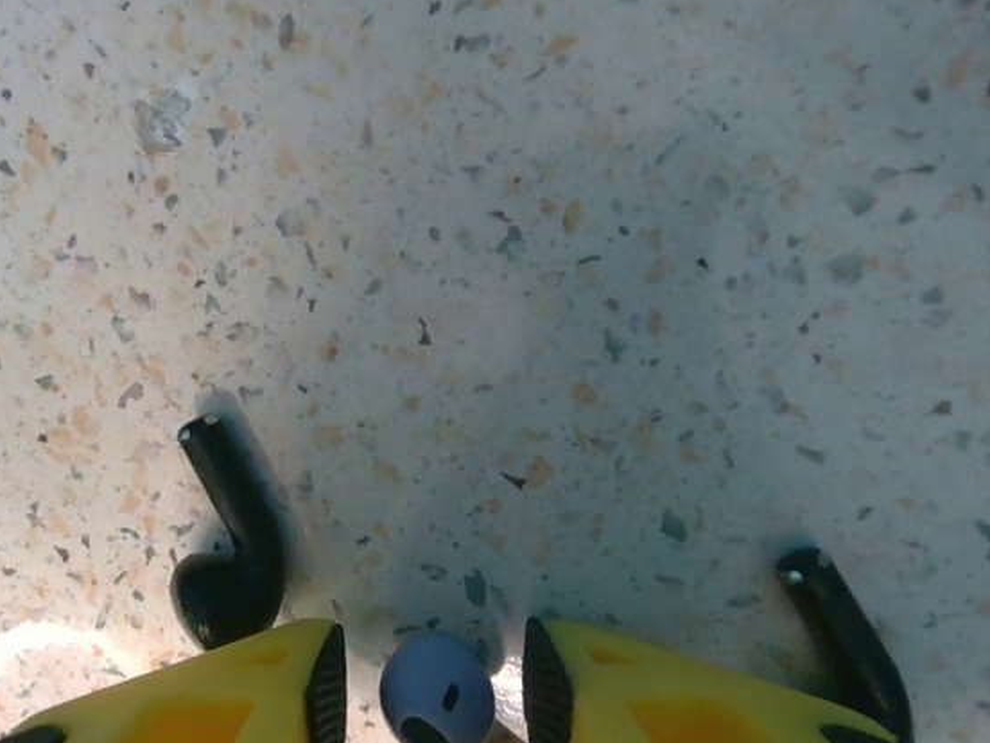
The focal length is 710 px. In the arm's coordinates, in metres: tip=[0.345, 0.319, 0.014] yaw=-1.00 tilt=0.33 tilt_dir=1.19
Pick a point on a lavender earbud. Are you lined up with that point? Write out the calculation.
Lavender earbud: at (438, 693)
Going straight down, the gripper lands at: (434, 652)
Offset right in the image ~ 0.002 m
Offset up in the image ~ 0.000 m
Image right, in the arm's axes = (cos(yaw), sin(yaw)) = (cos(-1.00), sin(-1.00)) = (0.540, -0.841)
Image up, in the arm's axes = (-sin(yaw), cos(yaw)) = (0.841, 0.540)
Move = offset right * image right + offset up * image up = 0.002 * (0.540, -0.841) + 0.000 * (0.841, 0.540) = (0.001, -0.002) m
Goal = tip + move = (0.345, 0.319) + (0.001, -0.002) = (0.346, 0.317) m
Distance to move = sqrt(0.001**2 + (-0.002)**2) = 0.002 m
Lined up (within 0.02 m)? 0.002 < 0.02, so yes
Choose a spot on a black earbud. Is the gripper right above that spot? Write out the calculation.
Black earbud: at (843, 632)
Going straight down, the gripper lands at: (434, 652)
Offset right in the image ~ 0.049 m
Offset up in the image ~ 0.008 m
Image right, in the arm's axes = (cos(yaw), sin(yaw)) = (cos(-1.00), sin(-1.00)) = (0.540, -0.841)
Image up, in the arm's axes = (-sin(yaw), cos(yaw)) = (0.841, 0.540)
Move = offset right * image right + offset up * image up = 0.049 * (0.540, -0.841) + 0.008 * (0.841, 0.540) = (0.033, -0.037) m
Goal = tip + move = (0.345, 0.319) + (0.033, -0.037) = (0.378, 0.282) m
Distance to move = sqrt(0.033**2 + (-0.037)**2) = 0.050 m
Lined up (within 0.02 m)? 0.050 >= 0.02, so no
